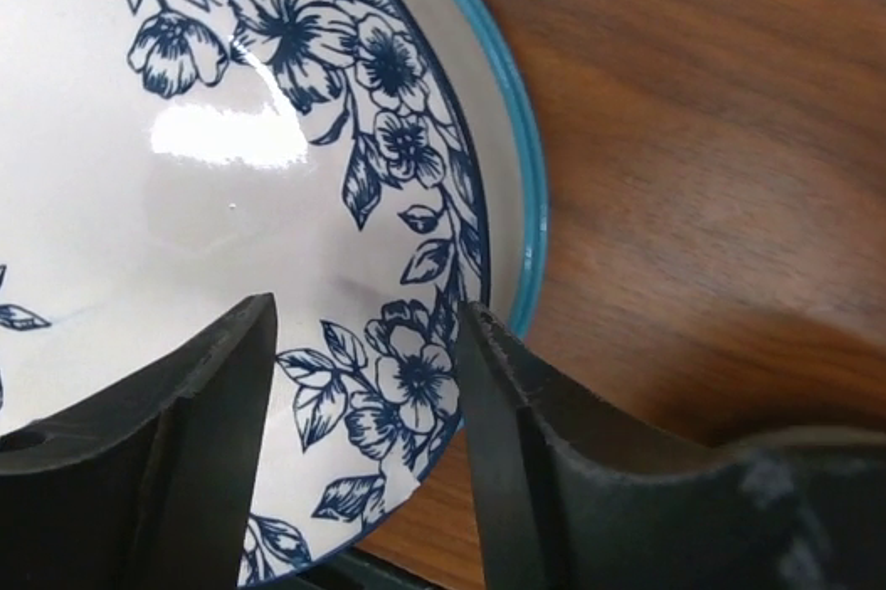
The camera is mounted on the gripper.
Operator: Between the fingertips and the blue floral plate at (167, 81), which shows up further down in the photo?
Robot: the fingertips
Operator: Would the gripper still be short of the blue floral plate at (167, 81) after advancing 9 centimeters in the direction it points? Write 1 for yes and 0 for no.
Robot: 0
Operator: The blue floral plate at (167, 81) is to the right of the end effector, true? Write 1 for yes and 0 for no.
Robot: 0
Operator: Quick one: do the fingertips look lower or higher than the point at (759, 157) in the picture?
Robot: lower
